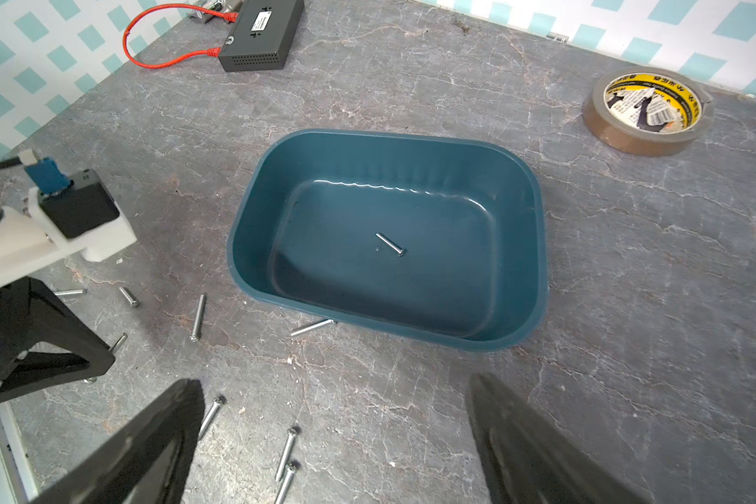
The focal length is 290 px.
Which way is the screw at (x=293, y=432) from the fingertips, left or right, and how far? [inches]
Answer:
left: 1.4 in
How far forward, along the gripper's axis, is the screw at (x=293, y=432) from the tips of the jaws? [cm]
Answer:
8.5 cm
